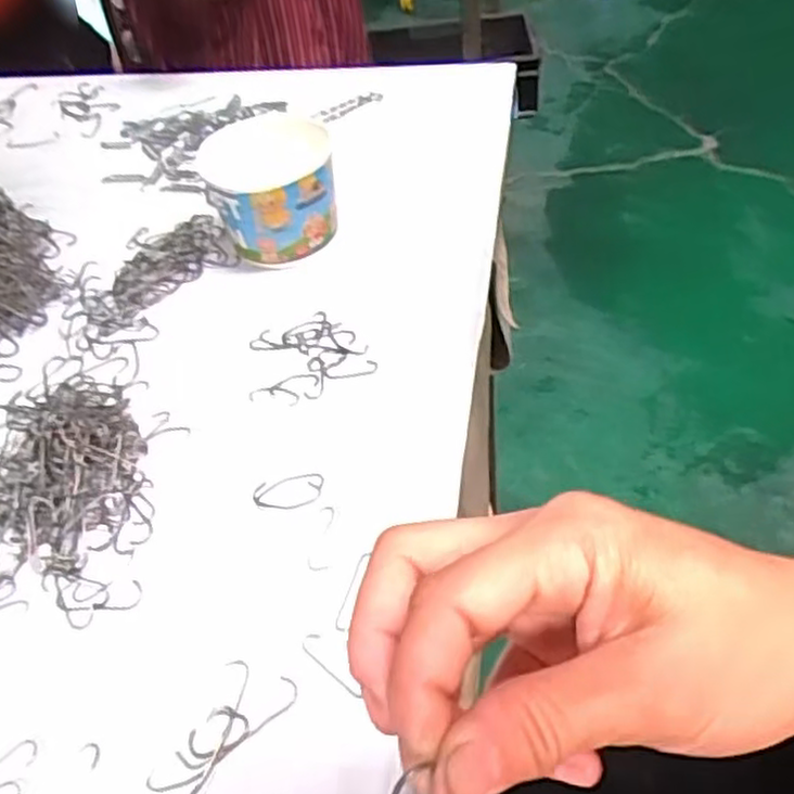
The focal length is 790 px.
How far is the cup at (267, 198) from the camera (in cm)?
56.1
